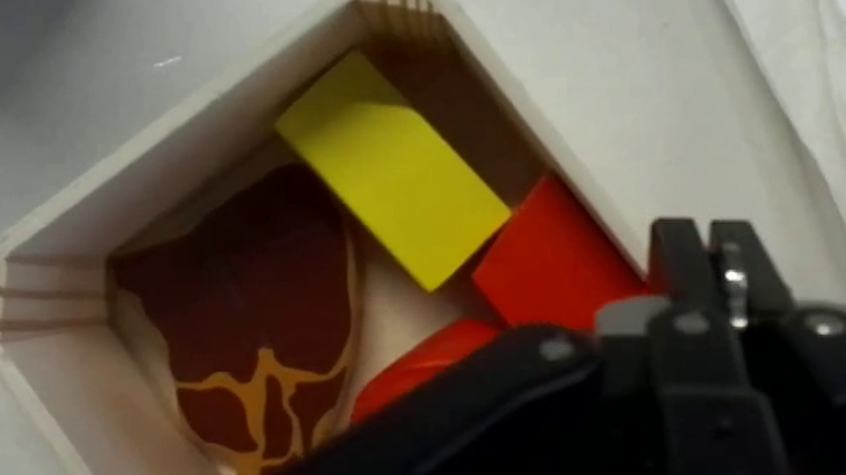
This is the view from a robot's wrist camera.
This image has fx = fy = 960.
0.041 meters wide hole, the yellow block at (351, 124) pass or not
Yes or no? Yes
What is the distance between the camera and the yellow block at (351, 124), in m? Around 0.245 meters
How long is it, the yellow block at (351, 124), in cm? Around 5.9 centimeters
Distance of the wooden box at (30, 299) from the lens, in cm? Around 22.6 centimeters
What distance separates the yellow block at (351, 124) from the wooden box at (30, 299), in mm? Around 85 millimeters
